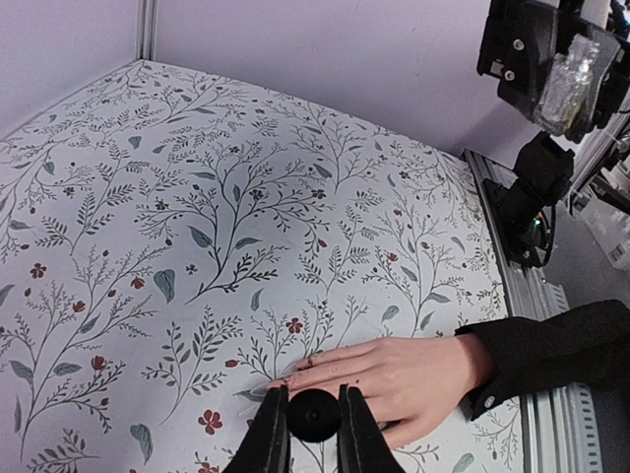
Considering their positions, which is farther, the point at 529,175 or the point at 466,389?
the point at 529,175

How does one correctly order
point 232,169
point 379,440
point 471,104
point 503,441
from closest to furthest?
point 379,440, point 503,441, point 232,169, point 471,104

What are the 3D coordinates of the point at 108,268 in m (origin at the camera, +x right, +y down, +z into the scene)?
(-0.177, 0.032, 0.254)

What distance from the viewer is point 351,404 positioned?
0.256ft

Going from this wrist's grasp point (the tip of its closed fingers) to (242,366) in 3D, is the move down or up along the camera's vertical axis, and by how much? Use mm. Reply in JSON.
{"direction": "down", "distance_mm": 48}

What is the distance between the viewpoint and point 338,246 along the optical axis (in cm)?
34.6

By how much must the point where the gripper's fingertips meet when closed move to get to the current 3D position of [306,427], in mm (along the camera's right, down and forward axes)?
(-2, -4, -20)

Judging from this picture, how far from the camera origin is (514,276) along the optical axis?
392 millimetres

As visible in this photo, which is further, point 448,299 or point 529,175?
point 529,175

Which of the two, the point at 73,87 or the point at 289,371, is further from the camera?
the point at 73,87

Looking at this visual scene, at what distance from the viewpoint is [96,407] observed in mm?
177

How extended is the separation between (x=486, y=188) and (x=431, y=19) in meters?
0.32

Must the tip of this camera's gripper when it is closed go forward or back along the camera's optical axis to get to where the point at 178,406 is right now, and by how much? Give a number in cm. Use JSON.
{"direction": "forward", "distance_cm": 10.5}

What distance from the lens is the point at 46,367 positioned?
0.591ft

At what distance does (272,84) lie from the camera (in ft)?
2.05

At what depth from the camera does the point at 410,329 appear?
11.64 inches

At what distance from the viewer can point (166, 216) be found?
0.31 metres

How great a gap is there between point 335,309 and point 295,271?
52mm

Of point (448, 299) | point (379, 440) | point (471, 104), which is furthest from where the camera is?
point (471, 104)

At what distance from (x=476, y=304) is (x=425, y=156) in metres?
0.31

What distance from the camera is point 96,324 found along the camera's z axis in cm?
21.8

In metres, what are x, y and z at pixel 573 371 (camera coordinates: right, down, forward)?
(0.279, 0.149, 0.261)

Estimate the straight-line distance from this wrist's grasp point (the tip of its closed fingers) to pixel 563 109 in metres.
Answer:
0.15

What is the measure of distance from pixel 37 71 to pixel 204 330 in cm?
48.8

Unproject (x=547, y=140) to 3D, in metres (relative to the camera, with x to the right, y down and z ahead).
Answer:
(0.333, -0.129, 0.383)

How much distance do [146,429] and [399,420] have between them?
181 millimetres

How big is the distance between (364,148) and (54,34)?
0.55 meters
